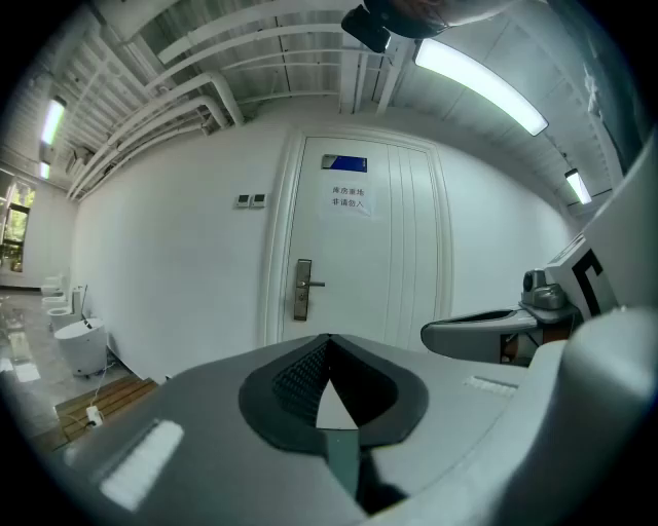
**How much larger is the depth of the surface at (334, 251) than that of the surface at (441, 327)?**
Behind the surface at (441, 327), at a greater camera distance, sits the surface at (334, 251), by 0.729 metres.

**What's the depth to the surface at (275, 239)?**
Relative to the camera, the surface at (275, 239) sits at a depth of 0.817 metres.

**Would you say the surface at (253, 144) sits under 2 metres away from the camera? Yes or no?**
Yes.

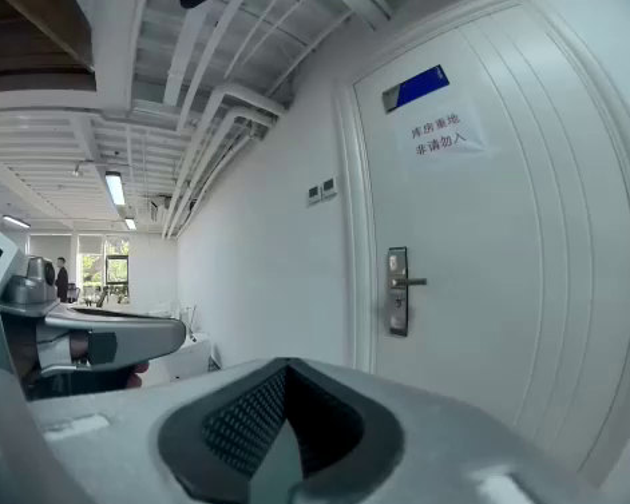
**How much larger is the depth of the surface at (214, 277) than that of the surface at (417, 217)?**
Behind the surface at (417, 217), at a greater camera distance, sits the surface at (214, 277), by 1.609 metres.

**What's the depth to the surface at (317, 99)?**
Relative to the camera, the surface at (317, 99) sits at a depth of 1.073 metres.

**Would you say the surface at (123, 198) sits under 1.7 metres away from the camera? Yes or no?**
No.

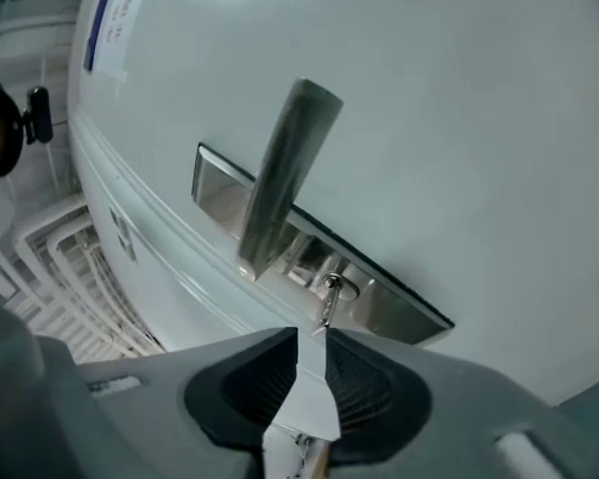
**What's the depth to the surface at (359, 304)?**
Relative to the camera, the surface at (359, 304) sits at a depth of 0.163 metres.

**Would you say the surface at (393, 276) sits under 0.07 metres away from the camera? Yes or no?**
No.

